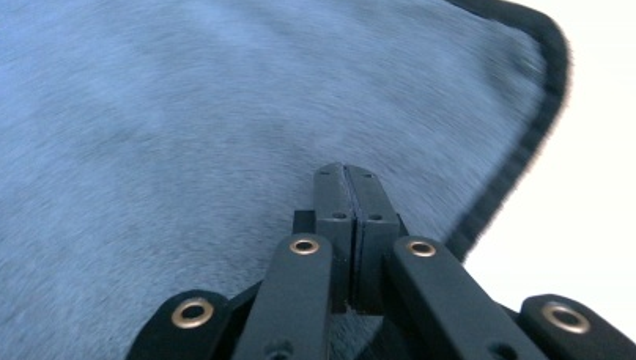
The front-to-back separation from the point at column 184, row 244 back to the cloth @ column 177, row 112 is 34 mm.
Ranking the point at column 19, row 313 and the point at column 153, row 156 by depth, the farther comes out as the point at column 153, row 156.
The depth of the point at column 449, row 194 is 119 mm.
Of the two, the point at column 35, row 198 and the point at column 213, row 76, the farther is the point at column 213, row 76.
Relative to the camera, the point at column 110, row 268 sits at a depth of 98 mm.
